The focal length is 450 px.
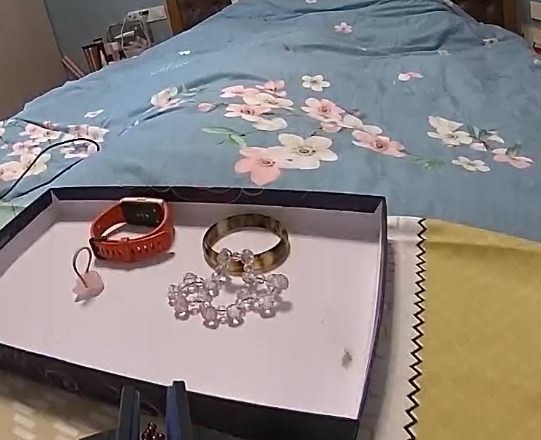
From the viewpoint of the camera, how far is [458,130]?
2.571 ft

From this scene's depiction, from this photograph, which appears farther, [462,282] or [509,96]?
[509,96]

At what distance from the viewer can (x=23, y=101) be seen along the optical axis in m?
2.451

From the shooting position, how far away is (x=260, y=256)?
301 millimetres

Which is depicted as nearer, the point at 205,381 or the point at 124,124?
the point at 205,381

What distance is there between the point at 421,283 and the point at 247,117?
0.486 meters

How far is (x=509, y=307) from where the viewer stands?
25.6cm

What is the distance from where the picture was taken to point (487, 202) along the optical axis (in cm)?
52.0

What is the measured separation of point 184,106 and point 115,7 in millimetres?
2139

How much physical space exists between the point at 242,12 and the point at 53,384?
6.435 ft

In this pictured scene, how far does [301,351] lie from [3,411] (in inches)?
6.93

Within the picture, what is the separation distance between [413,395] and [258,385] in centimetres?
8.3

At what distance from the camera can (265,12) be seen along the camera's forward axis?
182.7 cm

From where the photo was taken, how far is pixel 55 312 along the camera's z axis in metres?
0.280

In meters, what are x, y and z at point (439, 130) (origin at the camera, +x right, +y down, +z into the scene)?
(0.318, -0.170, 0.783)

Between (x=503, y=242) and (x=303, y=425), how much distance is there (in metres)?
0.213

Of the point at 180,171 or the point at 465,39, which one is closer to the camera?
the point at 180,171

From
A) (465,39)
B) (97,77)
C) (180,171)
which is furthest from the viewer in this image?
(465,39)

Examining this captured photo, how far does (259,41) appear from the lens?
1.283m

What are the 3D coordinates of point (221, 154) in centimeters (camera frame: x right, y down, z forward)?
(-6.3, -8.8, 60.0)

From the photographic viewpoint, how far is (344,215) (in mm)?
329

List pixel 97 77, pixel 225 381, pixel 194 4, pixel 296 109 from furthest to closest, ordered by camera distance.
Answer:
pixel 194 4, pixel 97 77, pixel 296 109, pixel 225 381

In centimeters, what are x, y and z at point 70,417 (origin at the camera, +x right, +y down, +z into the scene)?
(-10.4, 10.5, 20.5)
